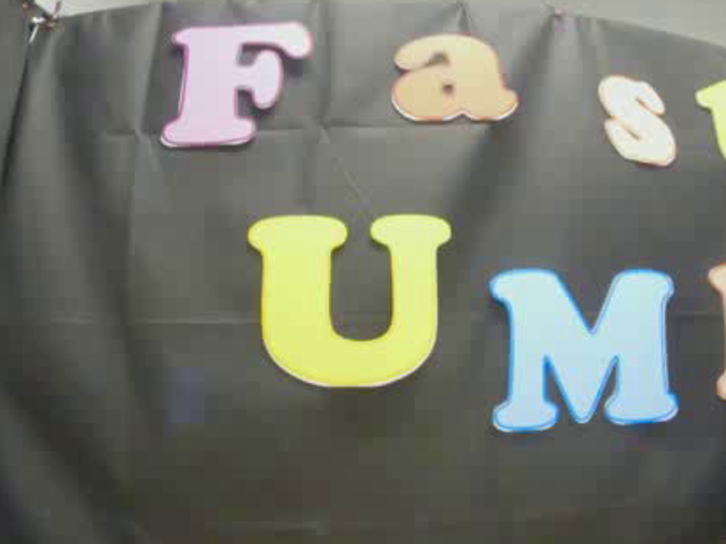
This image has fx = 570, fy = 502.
Input: Are the camera and the spot at (20, 333) more than 570 millimetres apart? (yes/no)
Output: yes
Input: What's the camera's distance to the spot at (189, 245)? Answer in mm. A rough figure will do. Don't use digits.
Output: one thousand nineteen millimetres
Input: Please tell me the depth of the spot at (226, 221) as seen from the camera. Answer in mm. A rough figure will do. Don't use digits.
Output: one thousand thirty-five millimetres
